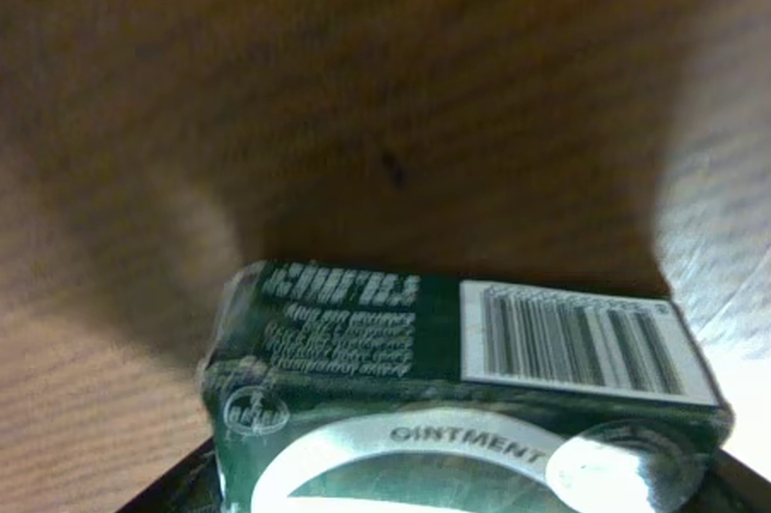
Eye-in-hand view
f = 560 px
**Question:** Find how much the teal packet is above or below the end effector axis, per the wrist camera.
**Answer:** Target offset 27 millimetres up.

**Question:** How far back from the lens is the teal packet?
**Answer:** Around 65 millimetres.

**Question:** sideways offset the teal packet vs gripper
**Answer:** My estimate is 5 millimetres to the right.

